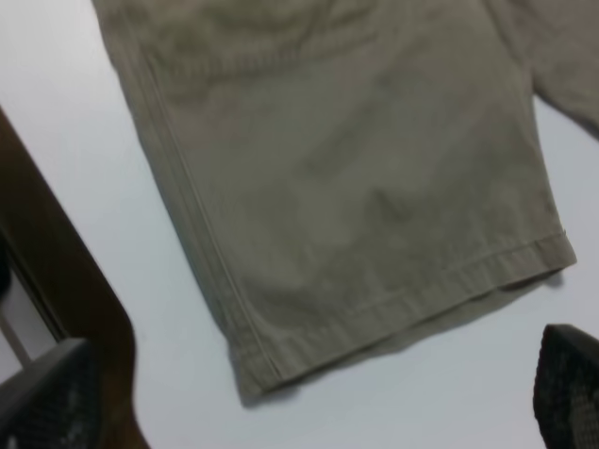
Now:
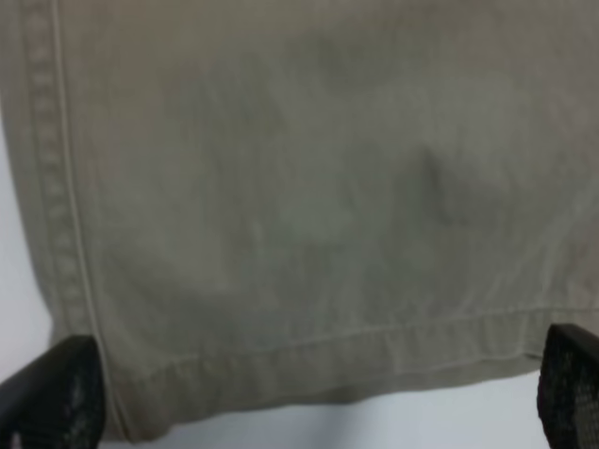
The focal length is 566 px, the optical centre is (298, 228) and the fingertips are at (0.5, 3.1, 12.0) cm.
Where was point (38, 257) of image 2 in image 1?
[213, 296]
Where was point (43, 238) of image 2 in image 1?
[213, 284]
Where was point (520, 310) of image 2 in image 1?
[476, 260]
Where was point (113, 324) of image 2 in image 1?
[256, 316]
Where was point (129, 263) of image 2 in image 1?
[254, 282]
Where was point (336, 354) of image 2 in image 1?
[378, 314]
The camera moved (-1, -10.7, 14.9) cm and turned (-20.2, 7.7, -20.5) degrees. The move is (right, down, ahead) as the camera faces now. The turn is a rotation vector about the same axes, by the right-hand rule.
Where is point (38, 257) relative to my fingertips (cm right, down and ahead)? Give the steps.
In image 1: (213, 296)
Lens distortion: small
Corrected for the turn = (213, 296) rotated by (20.2, -7.7, 20.5) degrees = (147, 46)
Parallax in y = 46 - 257 = -211 px
Pixels from centre = 46 - 228 = -182 px
Depth = (focal length · move down - pixels from centre · move ahead) / parallax = (566 · (-10.7) - (-182) · 14.9) / (-211) = (-6056.2 - (-2711.8)) / (-211) = -3344.4 / (-211) = 15.9 cm
Right of the camera = (x - centre x) · depth / focal length = (38 - 298) · 15.9 / 566 = -7.3 cm
Down from the camera = (y - centre y) · depth / focal length = (257 - 228) · 15.9 / 566 = 0.8 cm
Offset = (right, down, depth) - fingertips = (-7.3, 0.8, 15.9) - (0.5, 3.1, 12.0) = (-7.8, -2.3, 3.9) cm
Between the fingers? no
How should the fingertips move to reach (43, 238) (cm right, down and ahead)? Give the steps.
In image 1: (213, 284)
Lens distortion: small
Corrected for the turn = (213, 284) rotated by (20.2, -7.7, 20.5) degrees = (151, 33)
Parallax in y = 33 - 238 = -205 px
Pixels from centre = 33 - 228 = -195 px
Depth = (focal length · move down - pixels from centre · move ahead) / parallax = (566 · (-10.7) - (-195) · 14.9) / (-205) = (-6056.2 - (-2905.5)) / (-205) = -3150.7 / (-205) = 15.4 cm
Right of the camera = (x - centre x) · depth / focal length = (43 - 298) · 15.4 / 566 = -6.9 cm
Down from the camera = (y - centre y) · depth / focal length = (238 - 228) · 15.4 / 566 = 0.3 cm
Offset = (right, down, depth) - fingertips = (-6.9, 0.3, 15.4) - (0.5, 3.1, 12.0) = (-7.4, -2.8, 3.4) cm
Between the fingers? no
